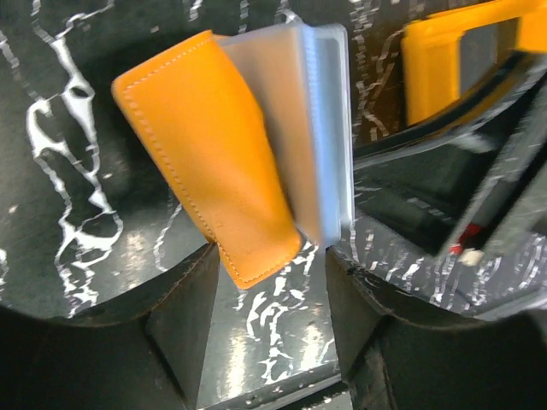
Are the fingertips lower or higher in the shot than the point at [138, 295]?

Higher

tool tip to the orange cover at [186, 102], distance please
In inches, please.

About 2.8 inches

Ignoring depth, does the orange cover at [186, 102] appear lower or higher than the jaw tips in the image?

Higher

